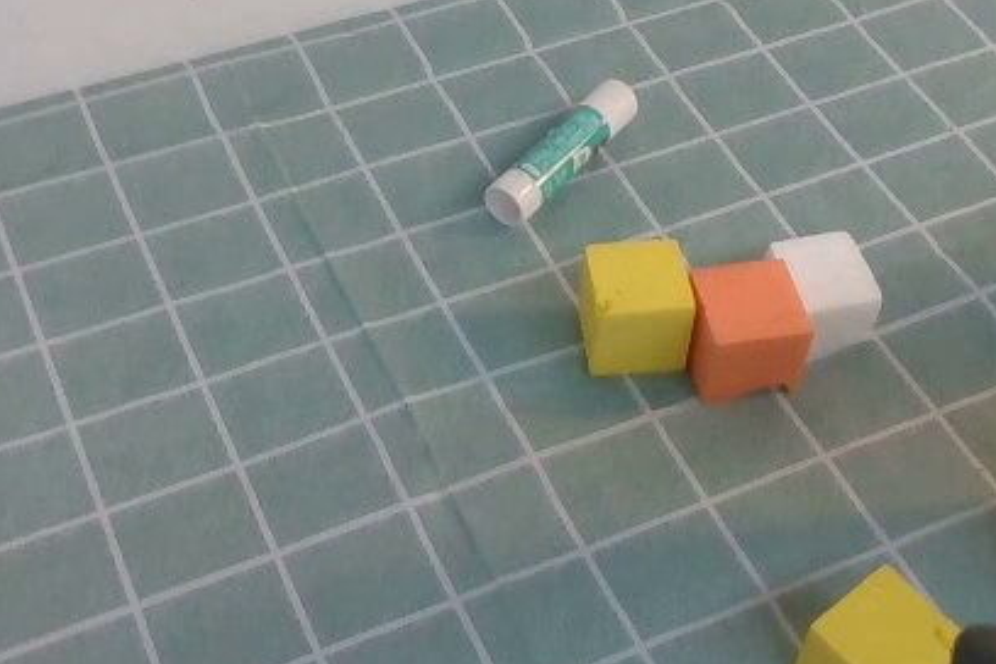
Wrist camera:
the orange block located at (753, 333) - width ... 4 cm.
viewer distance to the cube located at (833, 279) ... 53 cm.
